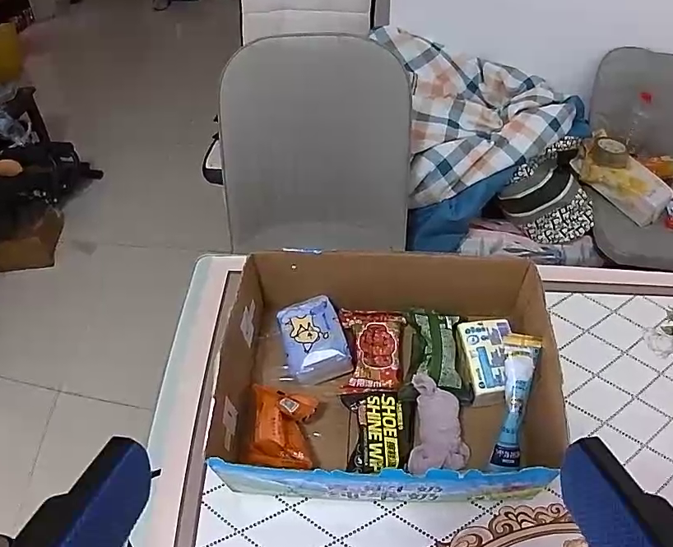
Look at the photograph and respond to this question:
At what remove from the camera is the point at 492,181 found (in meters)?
1.10

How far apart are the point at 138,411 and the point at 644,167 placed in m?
1.57

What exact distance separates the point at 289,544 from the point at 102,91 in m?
2.75

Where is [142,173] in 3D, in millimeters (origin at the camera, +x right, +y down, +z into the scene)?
(-823, -426, 2007)

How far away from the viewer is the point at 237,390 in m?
0.53

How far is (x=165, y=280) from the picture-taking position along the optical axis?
5.351 feet

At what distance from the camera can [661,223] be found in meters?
1.14

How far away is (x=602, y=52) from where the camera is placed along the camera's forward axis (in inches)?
44.56

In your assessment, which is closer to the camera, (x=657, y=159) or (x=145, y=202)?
(x=657, y=159)

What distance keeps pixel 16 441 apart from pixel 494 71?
1745 mm

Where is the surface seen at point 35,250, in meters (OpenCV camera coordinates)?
(-1.125, -0.095, 1.648)

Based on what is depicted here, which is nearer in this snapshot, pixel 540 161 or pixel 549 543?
pixel 549 543

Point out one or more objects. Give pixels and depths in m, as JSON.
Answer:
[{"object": "grey chair", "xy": [313, 141], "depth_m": 0.997}, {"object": "black wipes pack", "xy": [380, 433], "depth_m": 0.519}, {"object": "tube", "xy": [516, 400], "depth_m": 0.492}, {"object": "grey soft toy", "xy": [438, 425], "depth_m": 0.504}, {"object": "red pack", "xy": [374, 347], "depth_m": 0.583}, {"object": "plaid blanket", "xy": [481, 121], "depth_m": 1.158}]

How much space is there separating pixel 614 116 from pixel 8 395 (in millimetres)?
2014

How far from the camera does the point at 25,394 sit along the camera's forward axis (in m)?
1.36

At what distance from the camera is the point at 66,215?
1.87m

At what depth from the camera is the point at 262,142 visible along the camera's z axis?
1001 mm

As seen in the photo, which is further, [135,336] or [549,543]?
[135,336]
